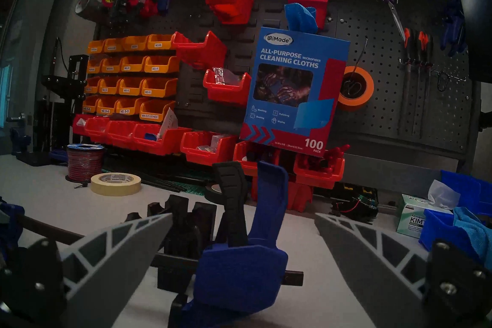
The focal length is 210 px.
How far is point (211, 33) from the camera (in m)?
0.503
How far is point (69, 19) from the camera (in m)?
0.954
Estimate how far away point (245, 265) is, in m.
0.160
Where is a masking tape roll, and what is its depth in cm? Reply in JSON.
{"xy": [132, 186], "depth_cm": 46.6}
